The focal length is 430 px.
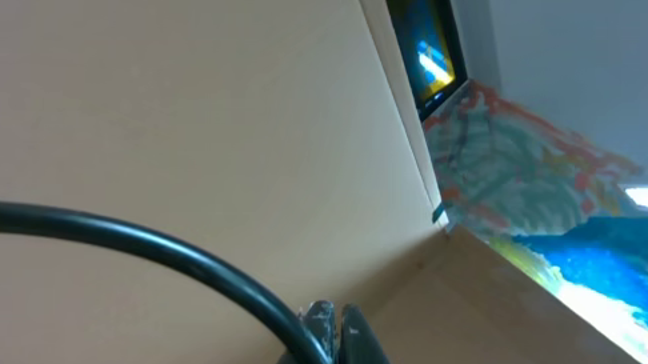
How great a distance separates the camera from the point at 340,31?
530 millimetres

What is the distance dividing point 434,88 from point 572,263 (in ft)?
5.055

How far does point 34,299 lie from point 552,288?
2.438 meters

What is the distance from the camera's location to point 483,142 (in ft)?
9.582

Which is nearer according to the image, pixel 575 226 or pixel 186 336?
pixel 186 336

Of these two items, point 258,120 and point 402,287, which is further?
point 402,287

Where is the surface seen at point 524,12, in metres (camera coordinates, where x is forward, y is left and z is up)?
(2.396, -1.154, 0.972)

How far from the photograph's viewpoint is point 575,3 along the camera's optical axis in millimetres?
2111

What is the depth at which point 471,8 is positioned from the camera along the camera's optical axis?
267.9 cm

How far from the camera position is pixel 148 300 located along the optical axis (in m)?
0.597

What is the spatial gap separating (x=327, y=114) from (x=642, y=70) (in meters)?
2.276

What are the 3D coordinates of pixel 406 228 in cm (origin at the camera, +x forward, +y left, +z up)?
(95.1, -18.2, -10.2)

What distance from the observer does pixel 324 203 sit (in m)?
0.712

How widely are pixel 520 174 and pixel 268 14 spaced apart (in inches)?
102.19

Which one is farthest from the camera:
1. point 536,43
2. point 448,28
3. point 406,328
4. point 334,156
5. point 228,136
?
point 448,28

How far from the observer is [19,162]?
395mm

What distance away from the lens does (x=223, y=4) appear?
423 millimetres

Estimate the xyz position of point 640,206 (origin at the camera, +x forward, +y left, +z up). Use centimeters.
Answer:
(229.5, -174.4, -13.3)

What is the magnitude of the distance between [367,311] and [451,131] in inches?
89.79

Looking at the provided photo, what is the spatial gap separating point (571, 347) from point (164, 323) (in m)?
0.797

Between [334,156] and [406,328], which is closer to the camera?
[334,156]

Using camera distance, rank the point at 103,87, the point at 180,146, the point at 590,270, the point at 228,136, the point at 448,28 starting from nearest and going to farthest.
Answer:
1. the point at 103,87
2. the point at 180,146
3. the point at 228,136
4. the point at 590,270
5. the point at 448,28

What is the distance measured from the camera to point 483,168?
2830 millimetres
